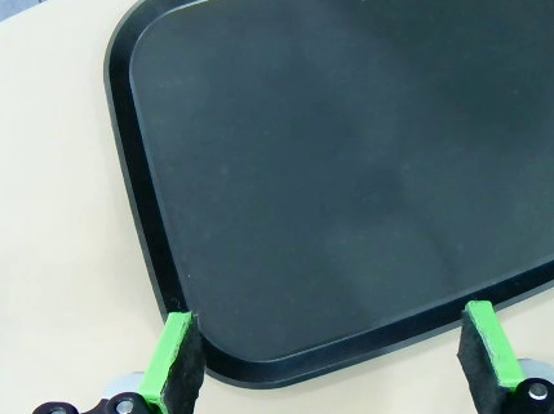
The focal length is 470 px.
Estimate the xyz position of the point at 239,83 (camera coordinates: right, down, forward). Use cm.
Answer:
(-2.4, -7.7, 28.6)

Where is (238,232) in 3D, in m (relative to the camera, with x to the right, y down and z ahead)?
(-0.023, 0.015, 0.277)

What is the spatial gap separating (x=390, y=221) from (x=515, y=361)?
0.590 feet

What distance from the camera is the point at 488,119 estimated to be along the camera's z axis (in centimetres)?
27.9

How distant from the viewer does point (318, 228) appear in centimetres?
27.6

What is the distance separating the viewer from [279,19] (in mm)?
290

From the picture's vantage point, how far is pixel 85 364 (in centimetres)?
27.4

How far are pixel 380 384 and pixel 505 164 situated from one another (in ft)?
0.531

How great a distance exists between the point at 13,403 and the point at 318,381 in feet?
0.701

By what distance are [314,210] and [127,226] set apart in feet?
0.382

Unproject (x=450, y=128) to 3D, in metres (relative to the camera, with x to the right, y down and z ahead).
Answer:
(0.109, -0.050, 0.279)

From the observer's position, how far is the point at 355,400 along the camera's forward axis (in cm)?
26.8

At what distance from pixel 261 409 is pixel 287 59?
21.9cm

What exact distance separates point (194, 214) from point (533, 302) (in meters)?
0.225

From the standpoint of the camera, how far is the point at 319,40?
288 millimetres

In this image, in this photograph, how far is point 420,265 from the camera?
271 mm

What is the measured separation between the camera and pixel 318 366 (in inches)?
10.16

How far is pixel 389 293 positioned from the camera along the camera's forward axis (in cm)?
27.0

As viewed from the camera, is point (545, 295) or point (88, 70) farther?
point (88, 70)
